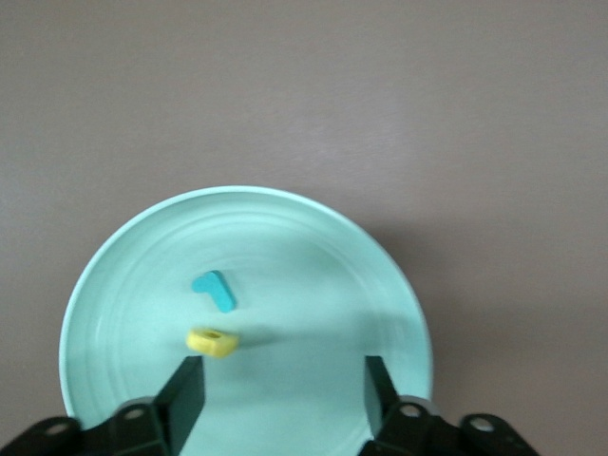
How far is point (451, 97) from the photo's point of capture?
0.200m

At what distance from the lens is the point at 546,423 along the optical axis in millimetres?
215

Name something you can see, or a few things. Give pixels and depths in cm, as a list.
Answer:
- green plate (314,285): 20.6 cm

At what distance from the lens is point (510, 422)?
0.215 metres

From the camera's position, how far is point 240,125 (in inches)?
8.07

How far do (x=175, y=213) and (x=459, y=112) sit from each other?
0.162m

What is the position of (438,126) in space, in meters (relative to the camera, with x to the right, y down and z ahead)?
(0.072, -0.058, 0.202)

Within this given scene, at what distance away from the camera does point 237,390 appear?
213mm

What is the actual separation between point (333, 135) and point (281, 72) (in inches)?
1.76

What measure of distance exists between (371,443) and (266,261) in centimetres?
12.7

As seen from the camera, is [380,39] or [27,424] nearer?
[380,39]

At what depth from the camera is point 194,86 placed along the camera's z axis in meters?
0.204

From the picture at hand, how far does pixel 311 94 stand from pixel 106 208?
0.133 meters

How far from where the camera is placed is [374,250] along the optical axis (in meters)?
0.183

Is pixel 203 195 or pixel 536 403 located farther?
pixel 536 403

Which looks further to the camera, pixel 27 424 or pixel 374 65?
pixel 27 424

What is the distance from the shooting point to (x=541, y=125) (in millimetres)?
200

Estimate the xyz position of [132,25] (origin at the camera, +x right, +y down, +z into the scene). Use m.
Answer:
(-0.097, -0.115, 0.202)
